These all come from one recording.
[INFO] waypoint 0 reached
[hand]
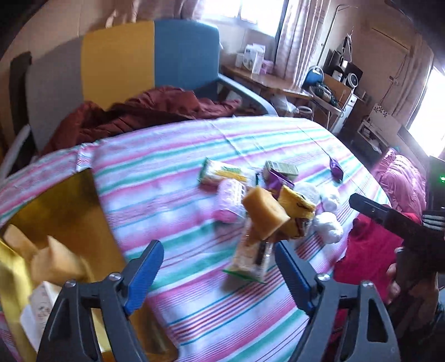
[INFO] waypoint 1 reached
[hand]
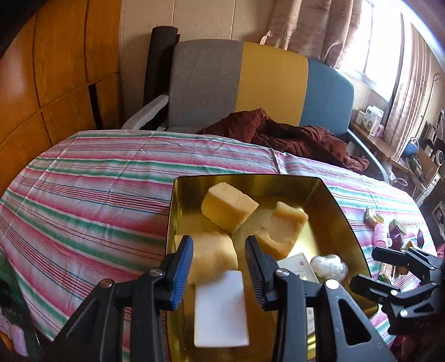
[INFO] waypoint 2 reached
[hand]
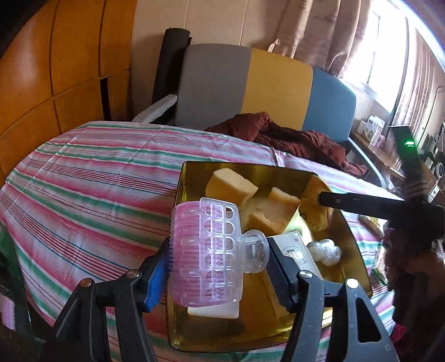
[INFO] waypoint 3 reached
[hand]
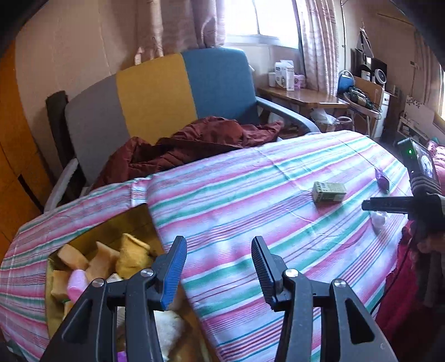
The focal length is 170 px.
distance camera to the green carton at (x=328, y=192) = 28.5 centimeters
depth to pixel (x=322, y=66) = 90.9 centimeters
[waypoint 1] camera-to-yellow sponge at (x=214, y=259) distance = 18.4 centimeters
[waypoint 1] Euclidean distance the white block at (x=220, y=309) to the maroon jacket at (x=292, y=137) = 57.0 centimeters
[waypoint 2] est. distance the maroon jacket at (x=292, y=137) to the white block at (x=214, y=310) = 61.2 centimeters
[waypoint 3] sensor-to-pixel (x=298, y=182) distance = 35.6 centimeters
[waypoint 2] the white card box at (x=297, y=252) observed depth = 18.4 centimeters
